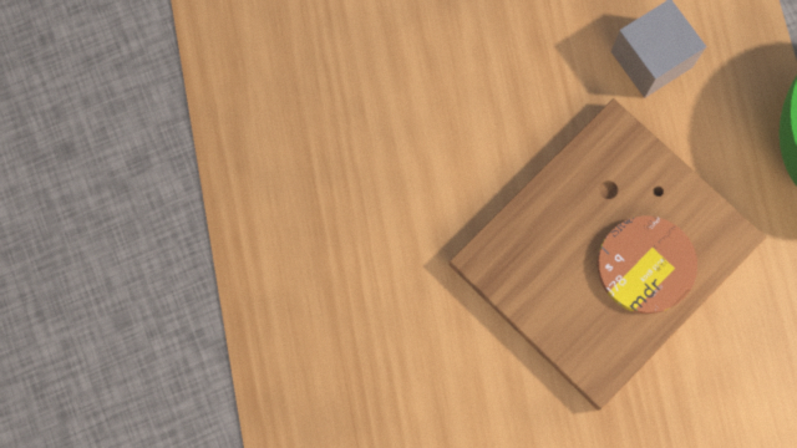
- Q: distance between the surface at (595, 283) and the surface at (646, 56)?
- 11 cm
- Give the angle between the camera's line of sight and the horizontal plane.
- 78 degrees
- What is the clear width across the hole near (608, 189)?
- 1 cm
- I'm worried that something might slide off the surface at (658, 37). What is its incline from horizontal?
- 0 degrees
